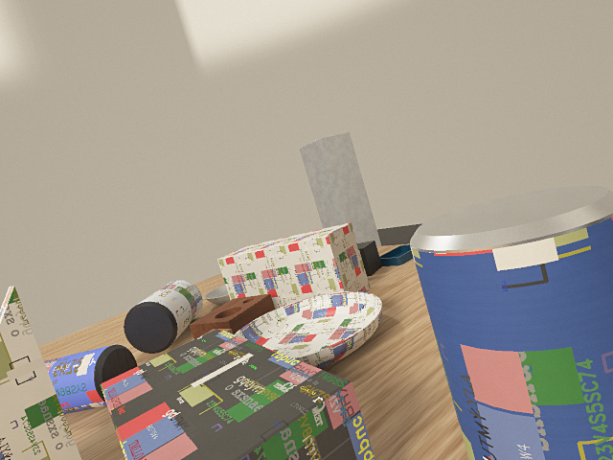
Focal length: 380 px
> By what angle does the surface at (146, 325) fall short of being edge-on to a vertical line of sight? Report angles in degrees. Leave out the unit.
0
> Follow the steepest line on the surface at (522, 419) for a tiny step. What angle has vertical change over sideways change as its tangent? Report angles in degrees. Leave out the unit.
90
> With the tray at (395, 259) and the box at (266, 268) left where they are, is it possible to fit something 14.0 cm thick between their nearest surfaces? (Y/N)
N
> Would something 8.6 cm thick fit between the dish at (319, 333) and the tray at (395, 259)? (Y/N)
Y
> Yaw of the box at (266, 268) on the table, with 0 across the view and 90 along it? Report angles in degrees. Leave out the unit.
31
